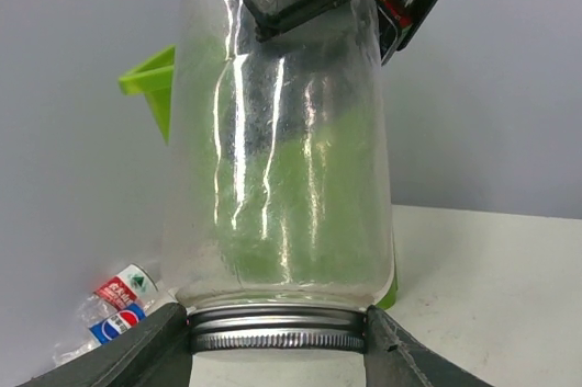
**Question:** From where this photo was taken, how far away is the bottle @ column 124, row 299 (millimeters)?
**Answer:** 773

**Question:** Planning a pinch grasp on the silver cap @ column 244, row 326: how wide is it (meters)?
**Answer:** 0.011

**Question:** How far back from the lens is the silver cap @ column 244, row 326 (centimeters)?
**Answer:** 12.4

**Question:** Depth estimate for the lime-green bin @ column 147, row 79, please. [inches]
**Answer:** 19.4

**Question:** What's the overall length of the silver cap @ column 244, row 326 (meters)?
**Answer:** 0.048

